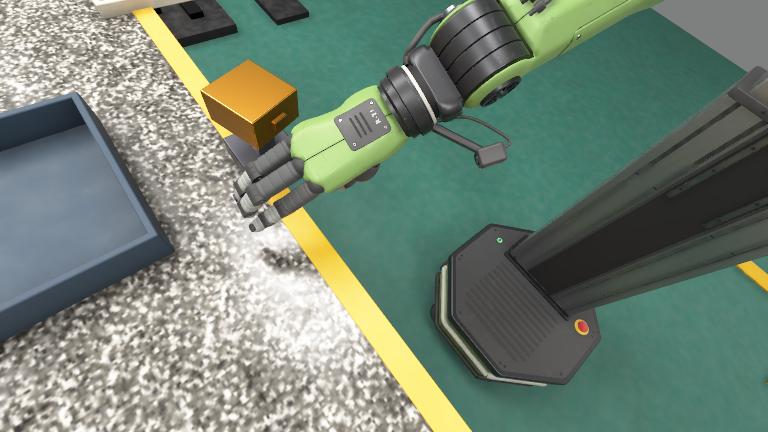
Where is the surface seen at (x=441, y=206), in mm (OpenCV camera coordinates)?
(260, -43, 1470)

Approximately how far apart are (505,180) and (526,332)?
2.705ft

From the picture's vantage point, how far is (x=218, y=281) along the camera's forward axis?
34.5cm

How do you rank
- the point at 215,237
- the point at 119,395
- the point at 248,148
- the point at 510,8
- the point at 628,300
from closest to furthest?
the point at 510,8, the point at 119,395, the point at 215,237, the point at 248,148, the point at 628,300

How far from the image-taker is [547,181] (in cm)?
165.2

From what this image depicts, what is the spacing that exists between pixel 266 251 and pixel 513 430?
1145 mm

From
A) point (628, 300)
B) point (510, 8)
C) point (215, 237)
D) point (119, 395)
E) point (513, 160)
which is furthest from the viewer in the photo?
point (513, 160)

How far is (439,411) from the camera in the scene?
32.0 cm

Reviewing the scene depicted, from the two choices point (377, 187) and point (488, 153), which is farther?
point (377, 187)

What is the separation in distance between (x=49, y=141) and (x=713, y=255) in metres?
1.083

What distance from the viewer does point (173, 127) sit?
425mm

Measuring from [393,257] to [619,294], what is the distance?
741 mm

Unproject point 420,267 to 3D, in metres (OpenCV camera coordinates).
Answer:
(0.147, 0.208, 1.313)

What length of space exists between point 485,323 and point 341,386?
0.775m

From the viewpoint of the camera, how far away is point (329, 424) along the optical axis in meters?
0.303

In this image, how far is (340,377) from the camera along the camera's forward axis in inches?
12.70

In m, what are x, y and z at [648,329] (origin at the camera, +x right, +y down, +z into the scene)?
(1.103, 0.473, 1.358)

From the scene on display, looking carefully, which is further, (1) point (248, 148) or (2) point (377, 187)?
(2) point (377, 187)

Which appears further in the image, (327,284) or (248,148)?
(248,148)

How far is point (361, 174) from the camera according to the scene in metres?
0.310

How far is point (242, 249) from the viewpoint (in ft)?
1.200

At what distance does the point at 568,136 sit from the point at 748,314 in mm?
1146

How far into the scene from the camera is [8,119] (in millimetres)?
347
